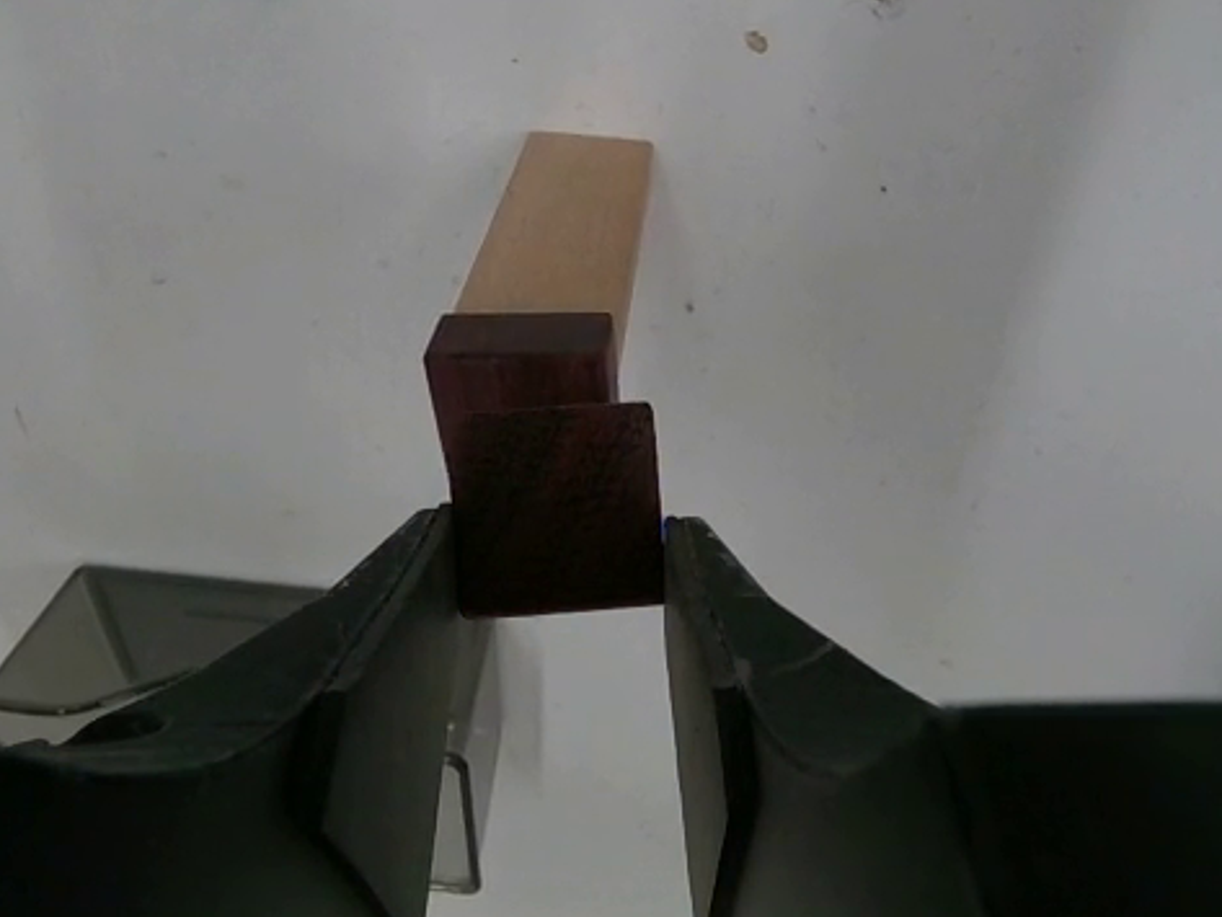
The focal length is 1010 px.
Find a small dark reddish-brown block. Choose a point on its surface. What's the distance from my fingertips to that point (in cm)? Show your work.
Where the fingertips would meet: pixel (559, 535), depth ≈ 14.9 cm
Small dark reddish-brown block: pixel (554, 486), depth ≈ 14.5 cm
Forward = object depth - fingertip depth = 14.5 - 14.9 = -0.4 cm
Right of the fingertips ≈ -0.1 cm
Down from the fingertips ≈ -0.7 cm
Distance = √(forward² + right² + down²) = √((-0.4)² + (-0.1)² + (-0.7)²) = 0.8 cm
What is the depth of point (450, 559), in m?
0.138
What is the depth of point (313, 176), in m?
0.256
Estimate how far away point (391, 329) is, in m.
0.283
